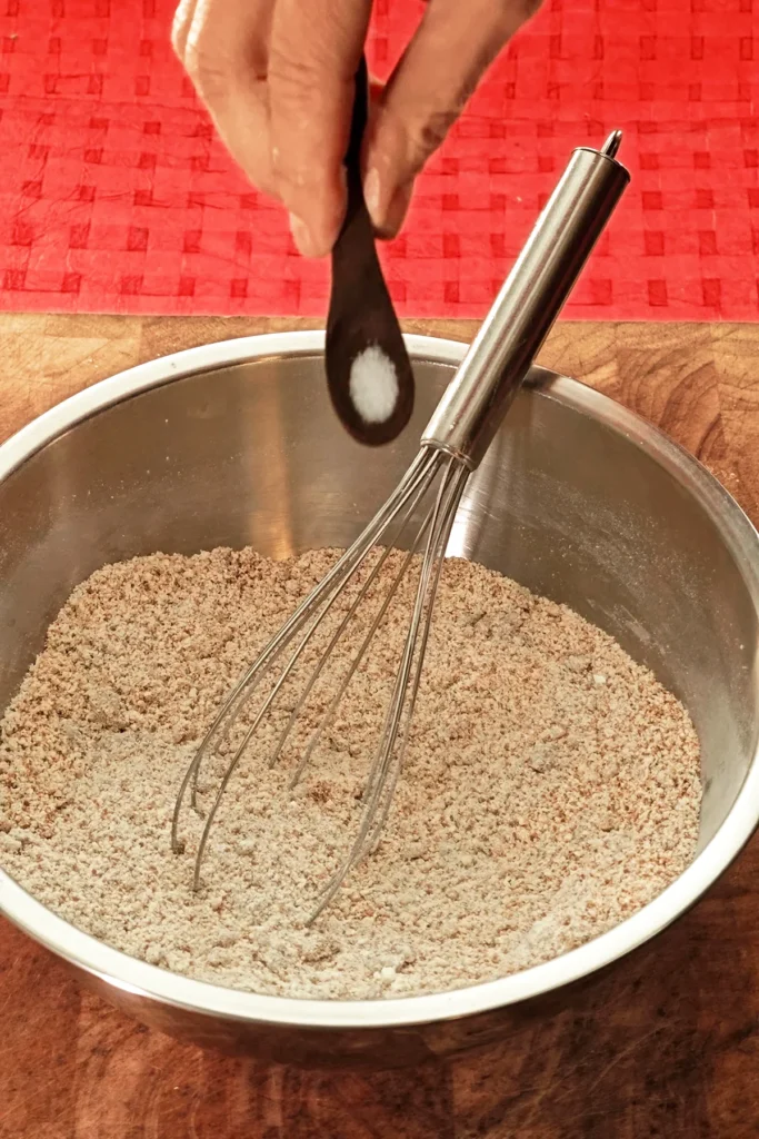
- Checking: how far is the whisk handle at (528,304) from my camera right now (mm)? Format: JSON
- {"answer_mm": 504}
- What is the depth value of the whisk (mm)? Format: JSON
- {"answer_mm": 540}
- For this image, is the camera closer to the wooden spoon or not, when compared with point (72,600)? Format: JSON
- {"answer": true}
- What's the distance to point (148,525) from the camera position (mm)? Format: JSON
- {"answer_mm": 610}
